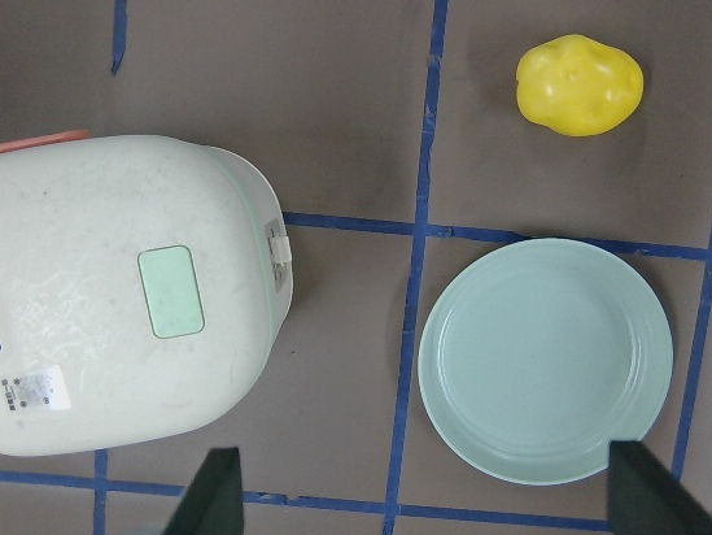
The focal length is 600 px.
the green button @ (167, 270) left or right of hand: Left
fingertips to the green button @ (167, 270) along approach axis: 139 mm
